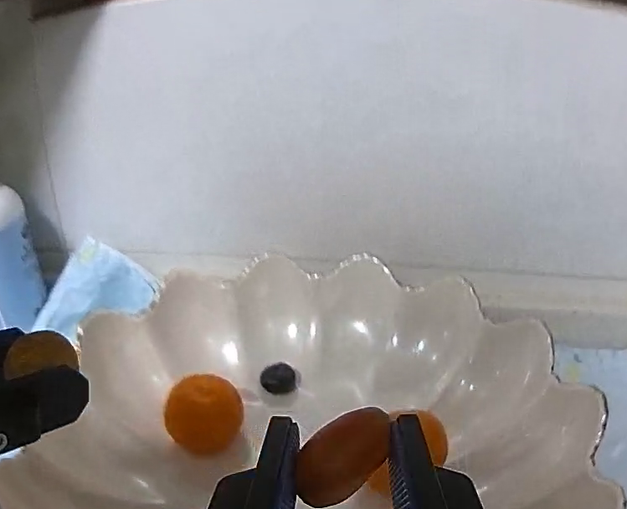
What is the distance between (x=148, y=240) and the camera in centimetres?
37.3

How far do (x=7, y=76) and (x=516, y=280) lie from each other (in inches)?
15.86

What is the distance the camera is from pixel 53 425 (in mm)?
133

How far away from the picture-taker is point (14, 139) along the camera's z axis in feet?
1.142

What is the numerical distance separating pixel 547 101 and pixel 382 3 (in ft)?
0.376

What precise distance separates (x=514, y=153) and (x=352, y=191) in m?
0.107

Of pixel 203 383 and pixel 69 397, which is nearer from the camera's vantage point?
pixel 69 397

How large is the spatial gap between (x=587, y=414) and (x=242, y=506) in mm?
191

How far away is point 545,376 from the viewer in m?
0.243

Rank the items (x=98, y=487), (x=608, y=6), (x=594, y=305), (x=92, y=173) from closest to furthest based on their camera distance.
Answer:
(x=98, y=487), (x=608, y=6), (x=594, y=305), (x=92, y=173)

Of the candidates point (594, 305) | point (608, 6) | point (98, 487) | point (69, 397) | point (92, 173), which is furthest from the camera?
point (92, 173)

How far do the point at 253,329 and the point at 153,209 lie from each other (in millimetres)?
115

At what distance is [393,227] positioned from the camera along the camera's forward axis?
0.338 m

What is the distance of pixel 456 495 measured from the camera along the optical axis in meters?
0.079

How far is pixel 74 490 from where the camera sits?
0.213m

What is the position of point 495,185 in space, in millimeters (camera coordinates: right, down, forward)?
(116, -45, 313)

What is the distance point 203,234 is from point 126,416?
0.465 feet

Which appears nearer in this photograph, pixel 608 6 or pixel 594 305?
pixel 608 6

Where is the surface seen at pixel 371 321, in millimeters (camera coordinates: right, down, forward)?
(37, 43, 324)

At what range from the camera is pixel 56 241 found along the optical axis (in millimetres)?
386

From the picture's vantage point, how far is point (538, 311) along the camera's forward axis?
331mm

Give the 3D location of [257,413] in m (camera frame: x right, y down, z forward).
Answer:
(-0.034, 0.094, 0.297)

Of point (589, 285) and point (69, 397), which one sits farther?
point (589, 285)
